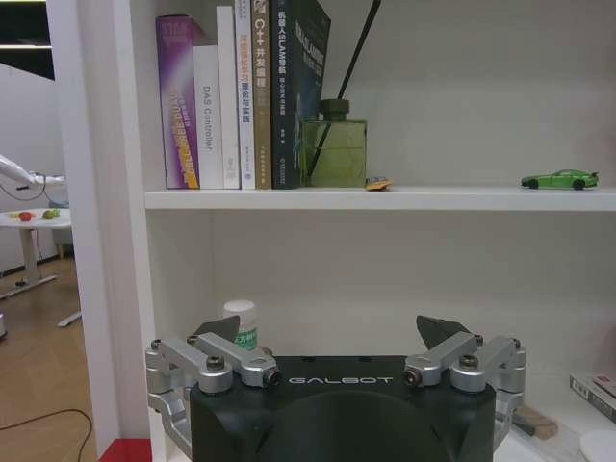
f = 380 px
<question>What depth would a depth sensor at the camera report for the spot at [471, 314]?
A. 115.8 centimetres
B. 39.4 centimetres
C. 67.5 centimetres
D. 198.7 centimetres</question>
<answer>C</answer>
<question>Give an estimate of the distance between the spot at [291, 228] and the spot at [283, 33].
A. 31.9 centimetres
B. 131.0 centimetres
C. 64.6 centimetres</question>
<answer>A</answer>
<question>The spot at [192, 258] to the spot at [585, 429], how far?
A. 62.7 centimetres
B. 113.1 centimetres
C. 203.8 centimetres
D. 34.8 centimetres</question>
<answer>A</answer>
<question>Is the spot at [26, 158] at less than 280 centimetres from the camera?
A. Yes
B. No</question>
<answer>B</answer>
